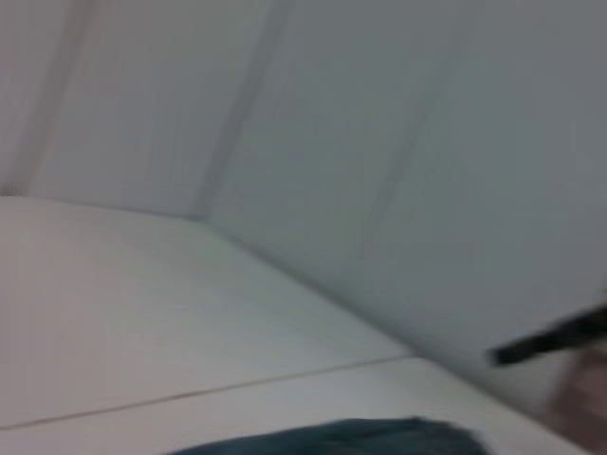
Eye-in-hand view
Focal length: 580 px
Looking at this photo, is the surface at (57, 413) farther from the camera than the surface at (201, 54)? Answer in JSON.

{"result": false}

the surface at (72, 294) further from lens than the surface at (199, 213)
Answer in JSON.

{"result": false}

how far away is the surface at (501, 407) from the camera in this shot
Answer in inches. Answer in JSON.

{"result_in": 30.9}

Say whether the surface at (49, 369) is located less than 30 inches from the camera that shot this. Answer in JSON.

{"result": true}

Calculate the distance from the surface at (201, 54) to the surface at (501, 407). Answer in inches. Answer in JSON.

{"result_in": 29.6}

